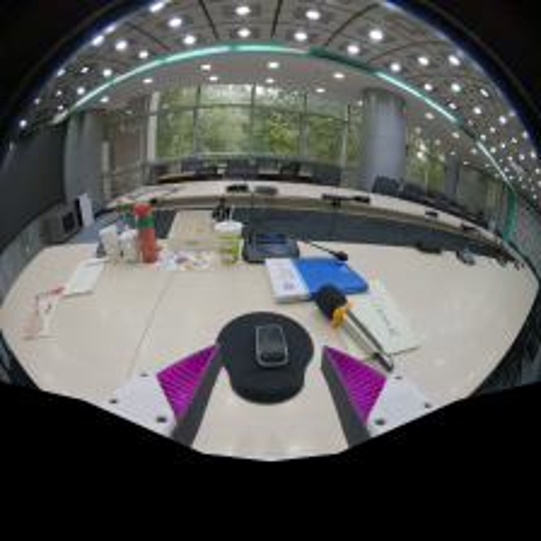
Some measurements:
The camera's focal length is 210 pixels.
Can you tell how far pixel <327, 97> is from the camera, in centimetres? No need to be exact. 390 centimetres
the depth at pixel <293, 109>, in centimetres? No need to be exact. 420 centimetres
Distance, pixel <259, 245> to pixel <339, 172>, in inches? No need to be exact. 114 inches
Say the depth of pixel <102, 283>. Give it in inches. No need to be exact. 22 inches
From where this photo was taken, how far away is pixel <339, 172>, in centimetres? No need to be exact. 301 centimetres
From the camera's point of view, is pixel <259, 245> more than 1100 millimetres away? no
